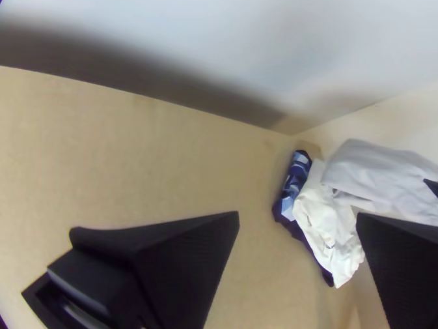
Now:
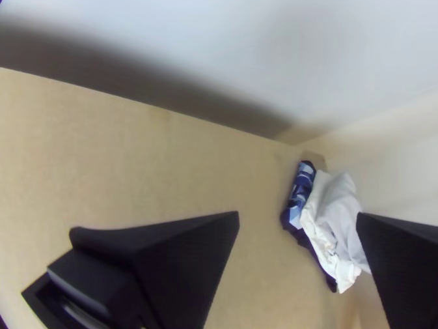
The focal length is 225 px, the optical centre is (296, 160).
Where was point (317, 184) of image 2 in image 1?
[313, 174]
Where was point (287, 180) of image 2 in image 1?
[280, 170]
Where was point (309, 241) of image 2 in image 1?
[303, 233]
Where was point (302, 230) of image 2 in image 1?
[295, 222]
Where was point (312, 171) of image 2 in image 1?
[307, 161]
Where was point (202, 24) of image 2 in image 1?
[190, 11]
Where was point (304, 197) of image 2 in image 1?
[298, 188]
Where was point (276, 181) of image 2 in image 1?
[268, 171]
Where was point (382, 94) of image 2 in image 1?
[379, 82]
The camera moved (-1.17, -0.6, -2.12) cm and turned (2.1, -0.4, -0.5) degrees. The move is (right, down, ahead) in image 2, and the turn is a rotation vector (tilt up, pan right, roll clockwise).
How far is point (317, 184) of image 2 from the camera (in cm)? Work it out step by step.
Same point in image 1: (313, 174)
Lens distortion: small
Without the rotation = (313, 174) rotated by (-2.1, 0.4, 0.5) degrees = (314, 182)
Parallax in x = 314 - 317 = -3 px, too small to triangulate
Depth by eye ≈ 56.0 cm
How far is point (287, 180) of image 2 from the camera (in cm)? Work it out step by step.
Same point in image 1: (280, 170)
Lens distortion: small
Without the rotation = (280, 170) rotated by (-2.1, 0.4, 0.5) degrees = (281, 178)
Parallax in x = 281 - 287 = -6 px, too small to triangulate
Depth by eye ≈ 56.2 cm
